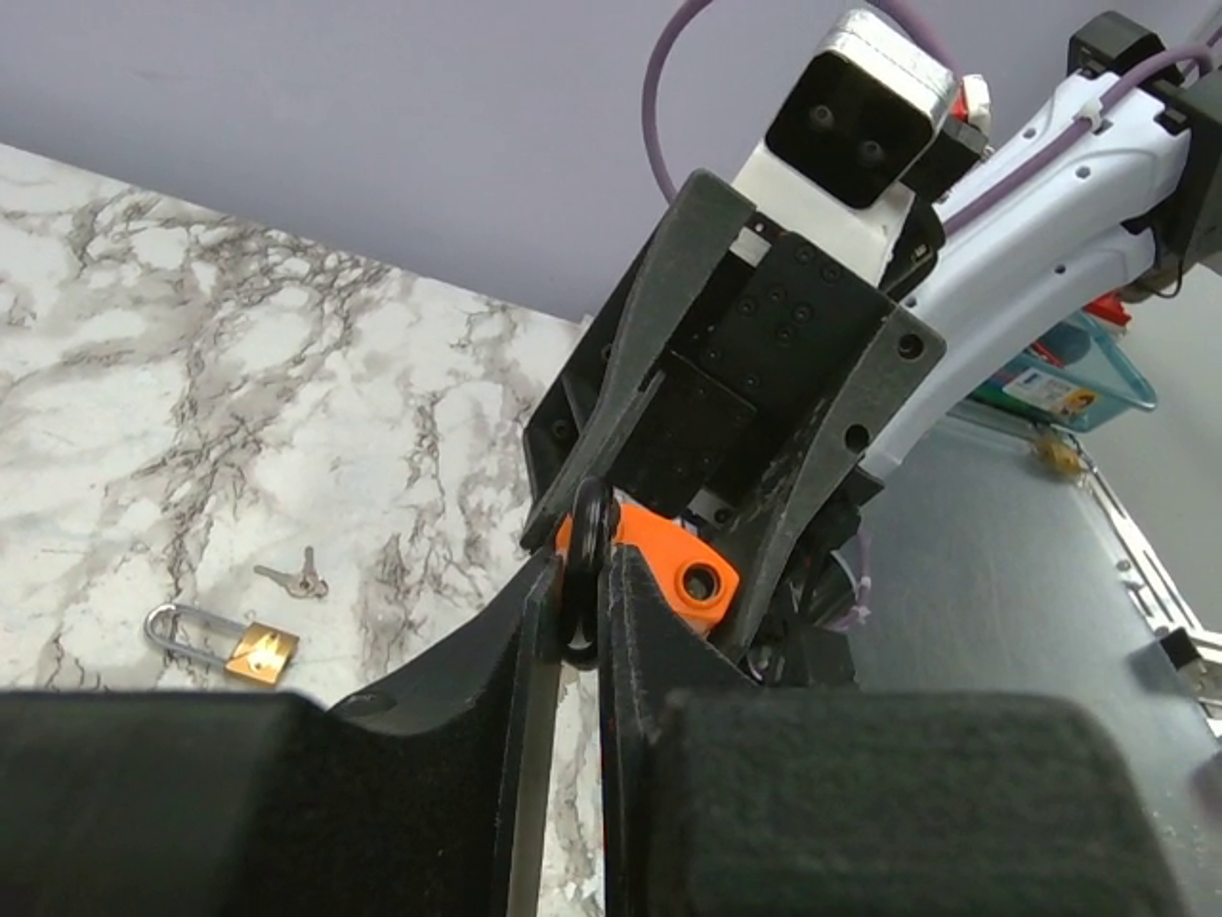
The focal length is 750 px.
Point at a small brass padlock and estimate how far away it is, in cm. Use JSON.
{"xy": [260, 654], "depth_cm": 38.5}
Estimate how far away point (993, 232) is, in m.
0.36
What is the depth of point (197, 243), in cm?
59.2
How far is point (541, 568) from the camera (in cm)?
12.7
